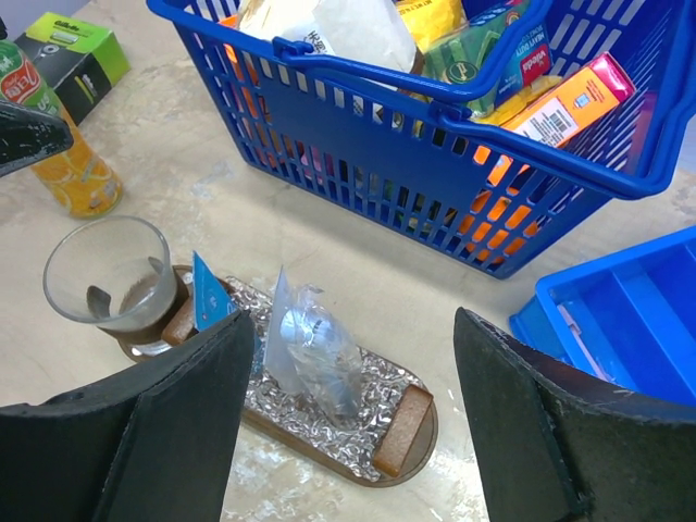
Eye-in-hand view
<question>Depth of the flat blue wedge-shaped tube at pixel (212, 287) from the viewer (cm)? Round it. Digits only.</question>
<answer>25</answer>
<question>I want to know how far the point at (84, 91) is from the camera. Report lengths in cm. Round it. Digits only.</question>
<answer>51</answer>
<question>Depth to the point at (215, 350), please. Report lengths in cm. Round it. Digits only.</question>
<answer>11</answer>
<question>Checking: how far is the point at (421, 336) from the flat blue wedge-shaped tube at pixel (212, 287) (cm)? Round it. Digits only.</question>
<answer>23</answer>
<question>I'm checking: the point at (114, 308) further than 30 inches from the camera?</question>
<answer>no</answer>
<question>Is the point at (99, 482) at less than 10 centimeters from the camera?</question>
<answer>yes</answer>
